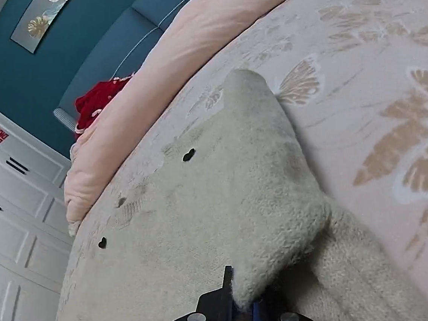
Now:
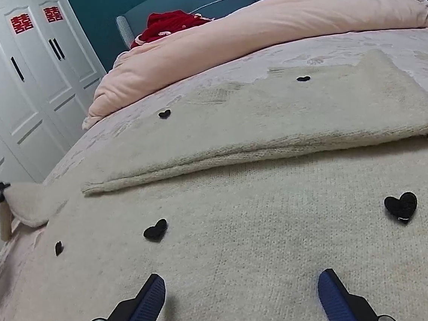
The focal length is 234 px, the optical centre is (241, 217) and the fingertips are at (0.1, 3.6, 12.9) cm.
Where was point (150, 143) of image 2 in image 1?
[101, 288]
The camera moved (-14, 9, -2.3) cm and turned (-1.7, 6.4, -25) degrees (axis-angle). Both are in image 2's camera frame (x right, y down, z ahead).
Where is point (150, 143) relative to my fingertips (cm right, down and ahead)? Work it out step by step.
Same point in image 1: (101, 288)
Lens distortion: too large to triangulate
Estimated depth ~ 26.5 cm
Right of the camera ~ -11.4 cm
Down from the camera ~ -9.2 cm
Offset = (right, down, depth) - fingertips = (-11.4, -9.2, 26.5) - (0.1, 3.6, 12.9) = (-11.5, -12.8, 13.6) cm
Would the fingertips close on that exact spot? no
